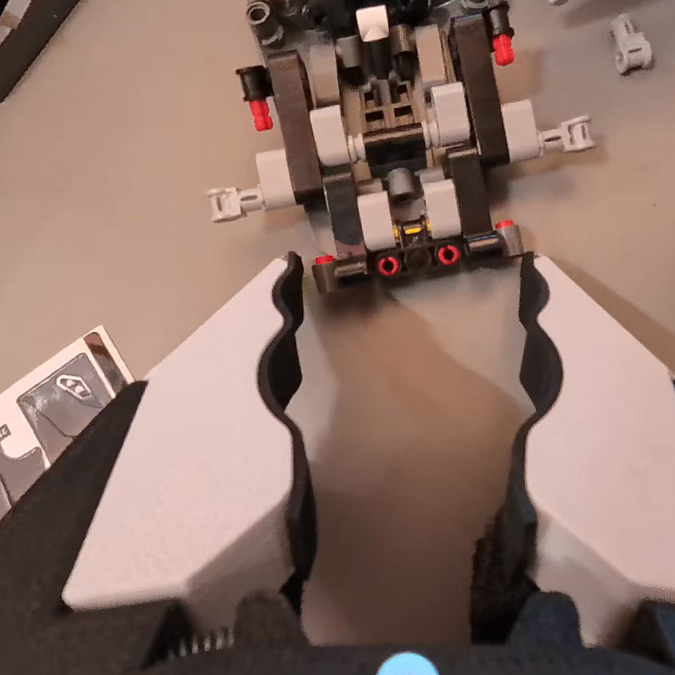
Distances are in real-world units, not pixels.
Say how far the point at (636,648) is from the point at (341,543). No need to be exact. Answer: 9 cm
Report the depth value at the point at (457,638). No need to be exact. Answer: 14 cm
Depth reading at the point at (280,171)? No need to be exact. Answer: 15 cm
Calculate the distance from the point at (280,171) to the point at (588,149). No need to be exact. Answer: 8 cm
Is it the case that the point at (588,149) is closer to the camera than the point at (636,648)? Answer: no
